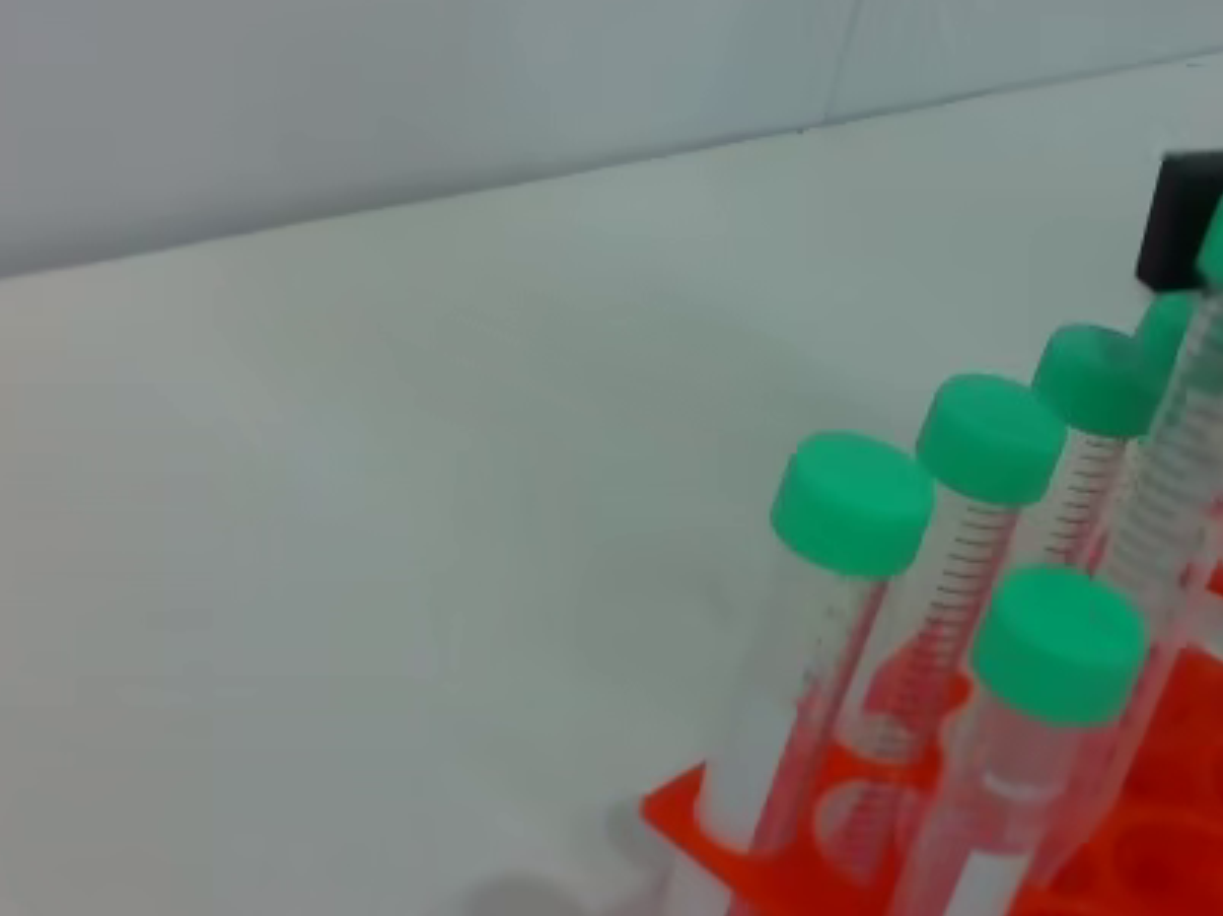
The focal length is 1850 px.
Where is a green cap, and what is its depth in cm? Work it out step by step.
Location: (1063, 643)
Edge pixels: (989, 611), (1134, 683)
Span in the image = √((1134 − 989)² + (683 − 611)²) = 162 px
Real span ≈ 1.9 cm
Distance from the camera = focal length × real span ÷ span in the image = 1850 × 1.9 ÷ 162 = 21.7 cm
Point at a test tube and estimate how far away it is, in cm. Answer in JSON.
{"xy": [853, 500], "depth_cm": 23.1}
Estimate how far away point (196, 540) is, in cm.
37.4
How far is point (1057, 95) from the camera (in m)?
0.775
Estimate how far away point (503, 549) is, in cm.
40.1
